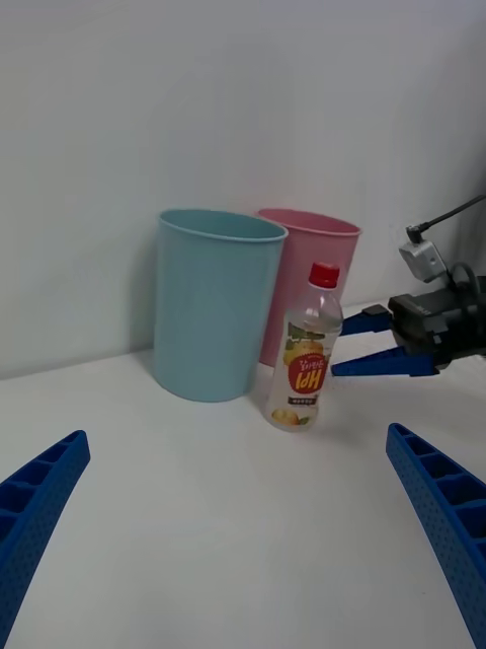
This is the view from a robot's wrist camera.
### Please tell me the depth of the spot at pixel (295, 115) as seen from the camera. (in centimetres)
60.3 cm.

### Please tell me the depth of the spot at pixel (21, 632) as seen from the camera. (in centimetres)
23.8 cm.

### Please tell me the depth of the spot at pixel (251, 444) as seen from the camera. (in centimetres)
43.1 cm.

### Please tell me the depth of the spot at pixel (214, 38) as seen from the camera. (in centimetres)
48.8 cm.

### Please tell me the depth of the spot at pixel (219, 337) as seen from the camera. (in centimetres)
45.9 cm.

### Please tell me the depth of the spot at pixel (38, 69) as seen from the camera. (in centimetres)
40.4 cm.

